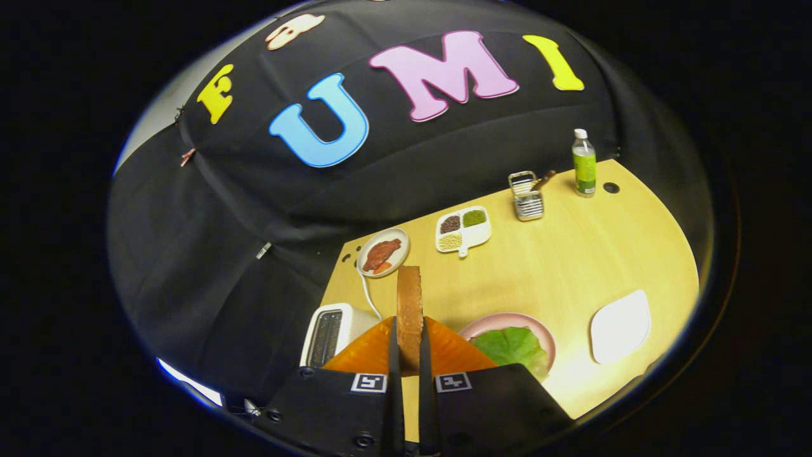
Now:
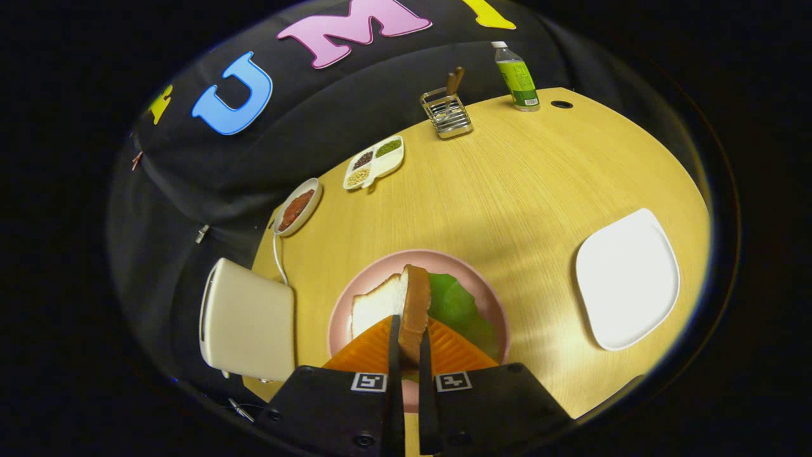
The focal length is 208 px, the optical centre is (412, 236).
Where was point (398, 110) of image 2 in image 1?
[478, 177]
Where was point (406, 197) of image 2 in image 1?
[495, 269]
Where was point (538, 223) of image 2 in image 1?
[577, 299]
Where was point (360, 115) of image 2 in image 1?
[446, 176]
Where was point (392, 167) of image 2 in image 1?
[482, 241]
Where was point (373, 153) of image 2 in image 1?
[460, 220]
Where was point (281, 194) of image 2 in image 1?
[353, 230]
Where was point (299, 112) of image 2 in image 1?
[390, 163]
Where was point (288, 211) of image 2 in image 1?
[374, 254]
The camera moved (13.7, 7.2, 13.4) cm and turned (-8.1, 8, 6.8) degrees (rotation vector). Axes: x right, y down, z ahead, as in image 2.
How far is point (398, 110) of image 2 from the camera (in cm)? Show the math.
Match in image 1: (478, 177)
Lens distortion: too large to triangulate
Depth by eye ≈ 48.0 cm
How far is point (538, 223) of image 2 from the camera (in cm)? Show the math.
Match in image 1: (577, 299)
Lens distortion: too large to triangulate
Depth by eye ≈ 19.6 cm
